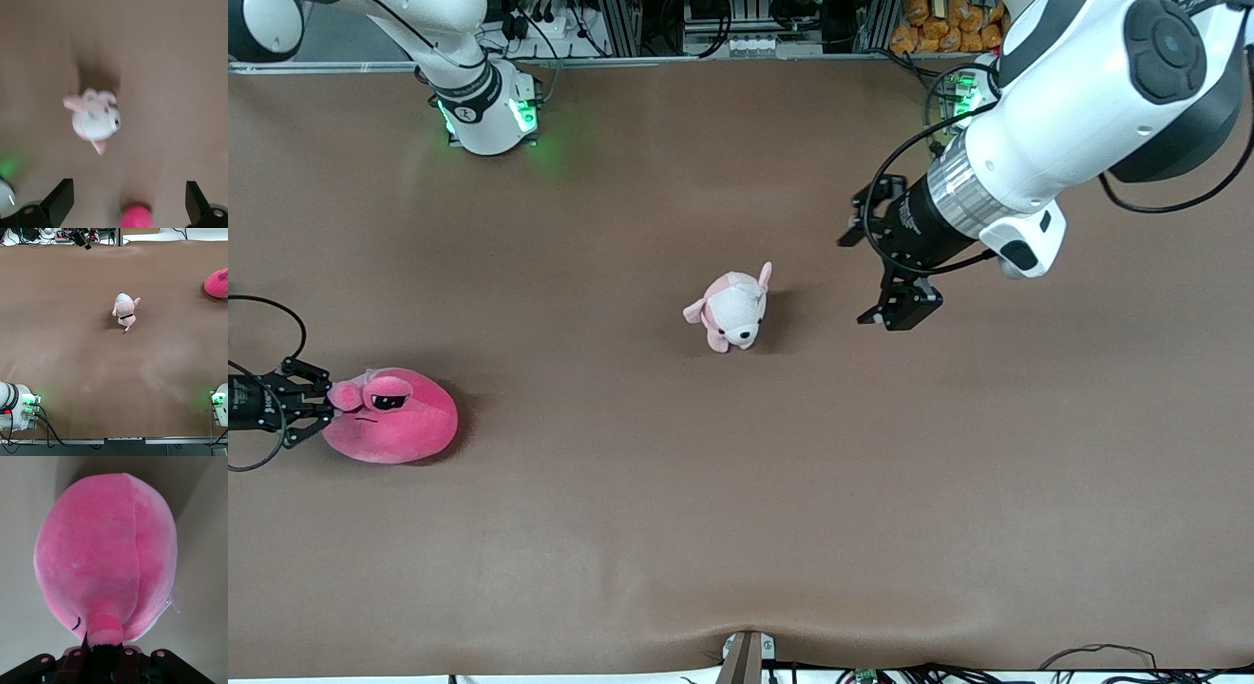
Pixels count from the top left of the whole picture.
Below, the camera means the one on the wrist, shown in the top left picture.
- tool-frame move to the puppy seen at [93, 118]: 105 millimeters left, 41 millimeters up, 298 millimeters forward
